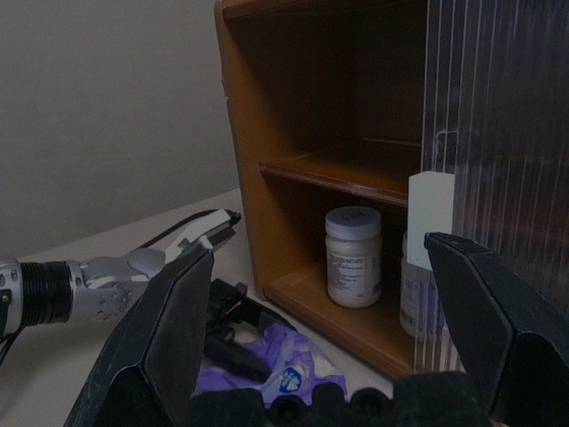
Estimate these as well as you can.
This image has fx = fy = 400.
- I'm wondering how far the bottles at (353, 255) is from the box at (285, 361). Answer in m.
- Roughly 0.119 m.
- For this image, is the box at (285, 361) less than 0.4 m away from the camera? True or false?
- True.
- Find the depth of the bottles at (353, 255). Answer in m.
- Roughly 0.368 m.
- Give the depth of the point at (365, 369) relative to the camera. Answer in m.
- Roughly 0.343 m.
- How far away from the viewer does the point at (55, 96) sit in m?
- Roughly 0.735 m.
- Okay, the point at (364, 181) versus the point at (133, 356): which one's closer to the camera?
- The point at (133, 356).
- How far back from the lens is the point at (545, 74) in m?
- Roughly 0.194 m.
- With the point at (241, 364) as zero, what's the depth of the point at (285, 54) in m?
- Roughly 0.084 m.
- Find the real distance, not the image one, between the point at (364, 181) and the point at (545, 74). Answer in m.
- Roughly 0.147 m.
